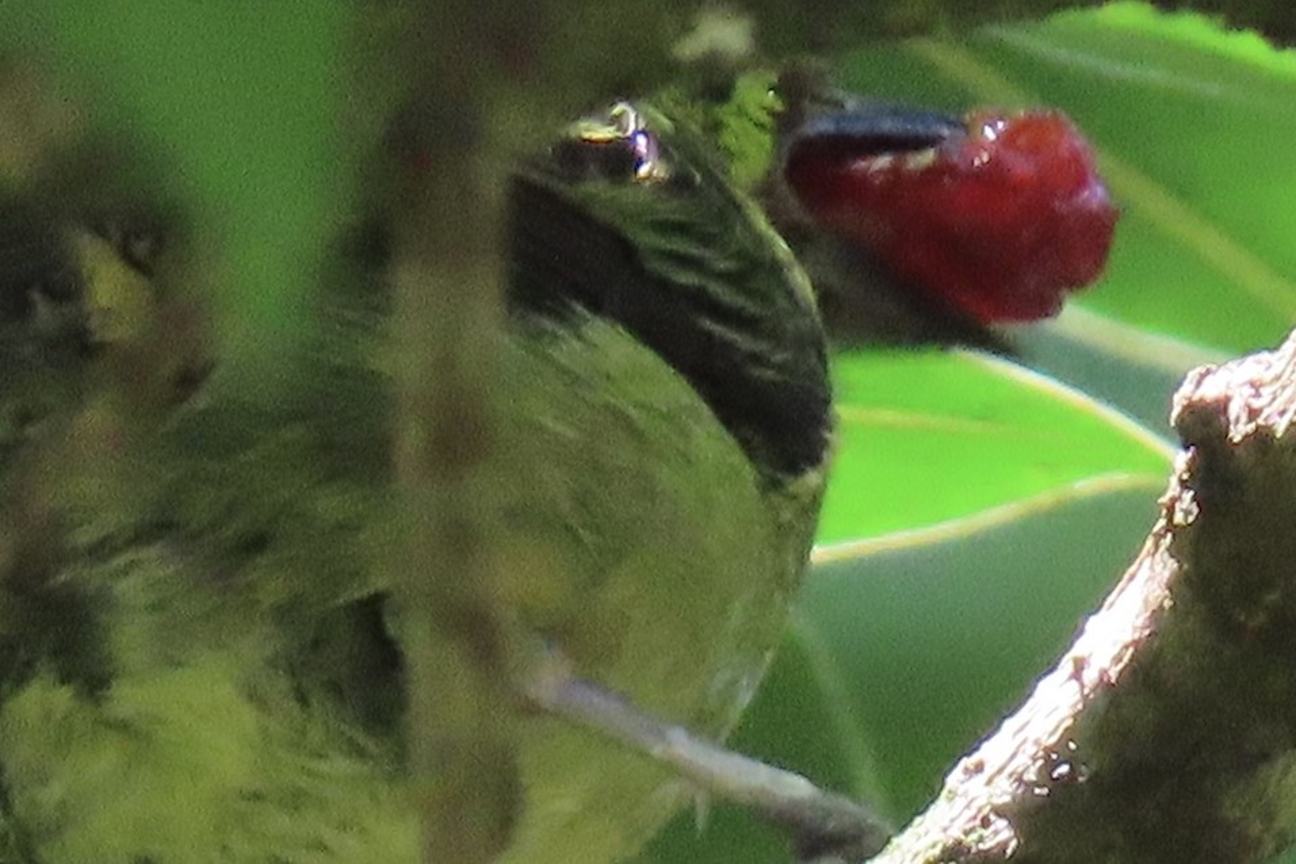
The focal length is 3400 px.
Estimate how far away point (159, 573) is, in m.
0.13
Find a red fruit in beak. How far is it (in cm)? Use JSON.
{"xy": [967, 207], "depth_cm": 17.1}
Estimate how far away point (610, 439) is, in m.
0.14
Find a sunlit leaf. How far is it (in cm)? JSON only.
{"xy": [962, 440], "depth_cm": 20.5}
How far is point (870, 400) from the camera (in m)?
0.20
